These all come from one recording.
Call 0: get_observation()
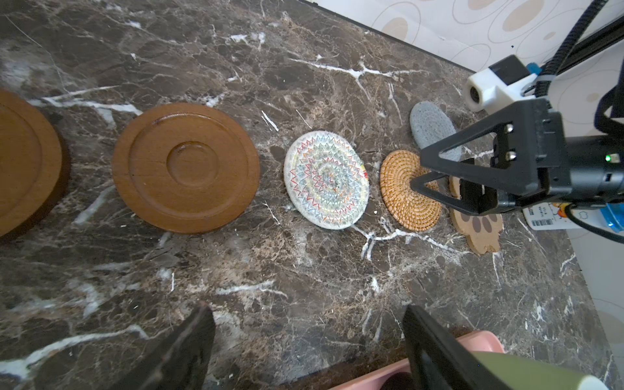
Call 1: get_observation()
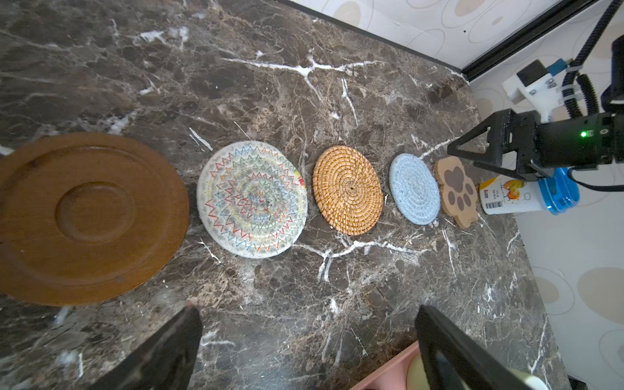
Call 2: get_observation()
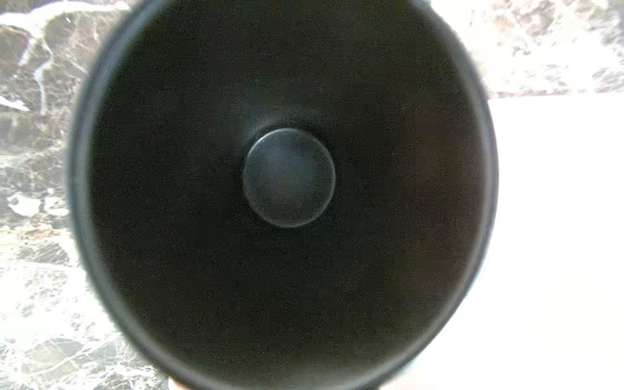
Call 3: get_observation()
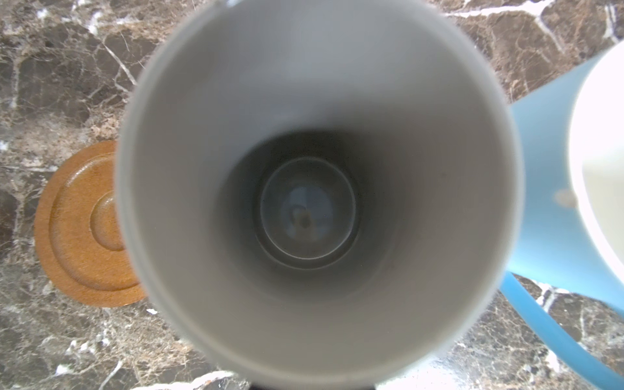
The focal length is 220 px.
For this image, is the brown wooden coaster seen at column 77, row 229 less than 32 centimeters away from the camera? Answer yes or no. Yes.
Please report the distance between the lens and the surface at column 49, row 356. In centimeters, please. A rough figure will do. 15 centimeters.
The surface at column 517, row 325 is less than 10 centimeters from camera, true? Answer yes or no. No.
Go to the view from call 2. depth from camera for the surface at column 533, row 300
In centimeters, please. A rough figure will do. 19 centimeters.
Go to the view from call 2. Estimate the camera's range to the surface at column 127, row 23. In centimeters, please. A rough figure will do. 4 centimeters.
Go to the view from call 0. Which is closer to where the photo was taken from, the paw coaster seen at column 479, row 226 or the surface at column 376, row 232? The surface at column 376, row 232.
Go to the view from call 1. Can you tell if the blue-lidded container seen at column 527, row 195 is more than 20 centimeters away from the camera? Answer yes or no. Yes.
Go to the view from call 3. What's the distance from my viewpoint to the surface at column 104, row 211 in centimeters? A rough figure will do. 16 centimeters.
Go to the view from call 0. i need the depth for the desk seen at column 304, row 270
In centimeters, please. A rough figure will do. 21 centimeters.
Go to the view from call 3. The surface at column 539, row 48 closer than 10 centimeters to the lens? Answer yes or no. No.
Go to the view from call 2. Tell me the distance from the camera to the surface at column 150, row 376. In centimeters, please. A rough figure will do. 16 centimeters.
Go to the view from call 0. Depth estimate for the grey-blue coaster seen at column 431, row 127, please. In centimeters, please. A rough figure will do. 35 centimeters.
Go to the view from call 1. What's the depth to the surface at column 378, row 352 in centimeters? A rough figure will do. 24 centimeters.
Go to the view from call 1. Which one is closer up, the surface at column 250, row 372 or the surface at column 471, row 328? The surface at column 250, row 372.
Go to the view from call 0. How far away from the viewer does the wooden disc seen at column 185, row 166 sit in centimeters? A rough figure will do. 19 centimeters.
